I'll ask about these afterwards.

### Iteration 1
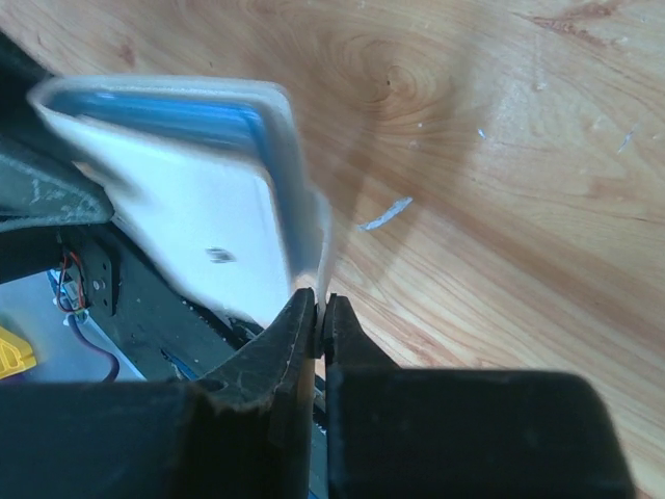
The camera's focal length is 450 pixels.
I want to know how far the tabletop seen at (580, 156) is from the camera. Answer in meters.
0.143
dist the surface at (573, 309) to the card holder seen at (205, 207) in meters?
0.132
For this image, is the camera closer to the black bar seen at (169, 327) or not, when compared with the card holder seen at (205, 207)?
No.
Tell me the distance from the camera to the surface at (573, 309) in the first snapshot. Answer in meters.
0.158

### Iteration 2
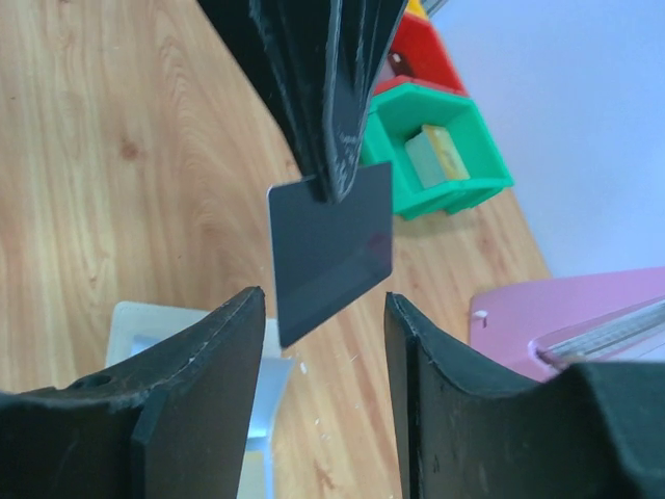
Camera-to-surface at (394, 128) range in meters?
0.515
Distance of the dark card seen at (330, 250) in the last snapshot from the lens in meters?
0.163
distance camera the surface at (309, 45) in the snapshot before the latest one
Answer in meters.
0.196

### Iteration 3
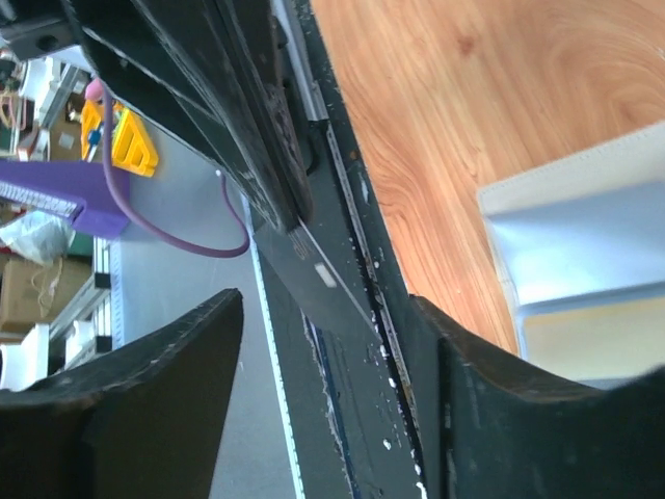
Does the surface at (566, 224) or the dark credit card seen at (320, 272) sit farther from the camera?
dark credit card seen at (320, 272)

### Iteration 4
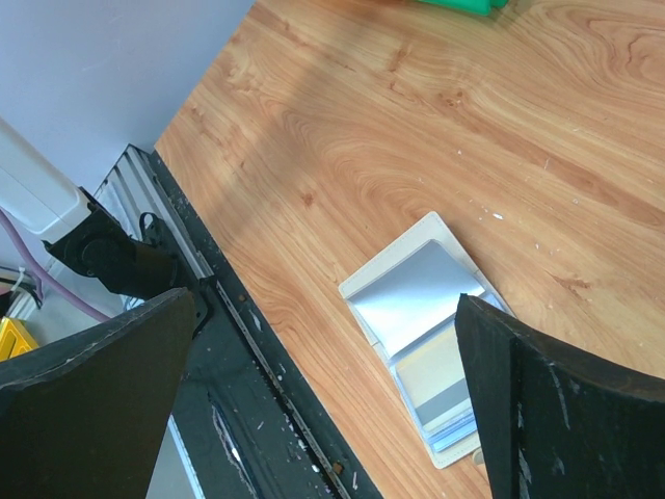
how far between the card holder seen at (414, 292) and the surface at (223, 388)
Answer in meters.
0.232
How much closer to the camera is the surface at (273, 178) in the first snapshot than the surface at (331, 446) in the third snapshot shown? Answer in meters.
0.222

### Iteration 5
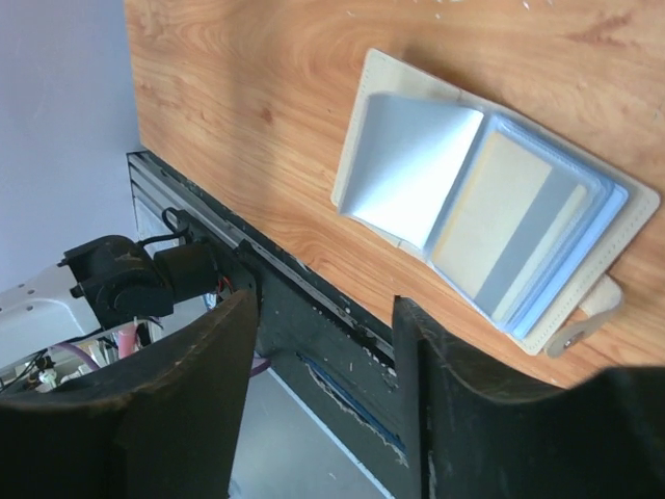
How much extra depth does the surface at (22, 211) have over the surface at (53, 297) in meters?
0.244
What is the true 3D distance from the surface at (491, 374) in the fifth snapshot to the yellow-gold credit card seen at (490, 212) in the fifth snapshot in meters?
0.156

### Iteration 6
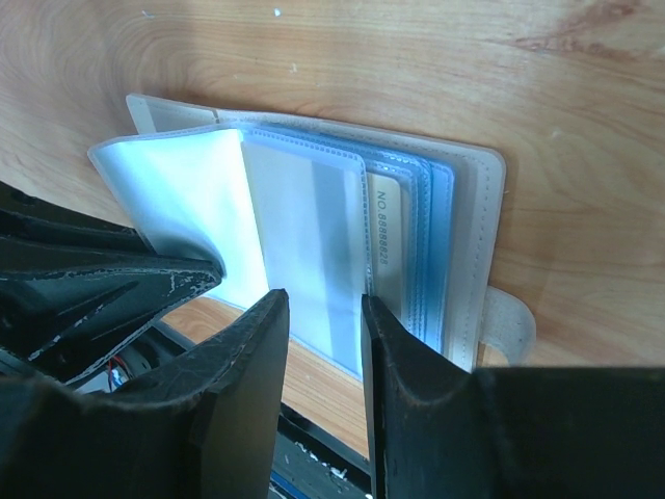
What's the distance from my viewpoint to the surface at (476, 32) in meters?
0.100
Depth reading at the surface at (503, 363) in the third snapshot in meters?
0.086
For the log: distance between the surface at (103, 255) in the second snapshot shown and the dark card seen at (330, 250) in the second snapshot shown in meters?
0.176
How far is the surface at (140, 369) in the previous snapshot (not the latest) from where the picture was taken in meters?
0.083
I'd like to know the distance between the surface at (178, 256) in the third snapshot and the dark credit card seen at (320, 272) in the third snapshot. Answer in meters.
0.279
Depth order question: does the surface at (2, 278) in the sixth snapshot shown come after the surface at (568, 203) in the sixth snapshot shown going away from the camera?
Yes.
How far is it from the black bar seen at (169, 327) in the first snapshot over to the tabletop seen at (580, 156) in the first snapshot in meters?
0.309
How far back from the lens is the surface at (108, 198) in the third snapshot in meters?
0.724
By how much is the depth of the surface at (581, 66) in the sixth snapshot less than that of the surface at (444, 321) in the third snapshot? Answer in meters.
0.024
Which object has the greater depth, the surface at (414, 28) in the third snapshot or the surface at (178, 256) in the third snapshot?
surface at (178, 256) in the third snapshot
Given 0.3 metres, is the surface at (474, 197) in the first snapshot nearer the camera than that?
Yes.
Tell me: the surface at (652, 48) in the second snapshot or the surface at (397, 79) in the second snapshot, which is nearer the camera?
surface at (397, 79) in the second snapshot
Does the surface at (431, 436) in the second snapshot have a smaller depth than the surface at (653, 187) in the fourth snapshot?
Yes.
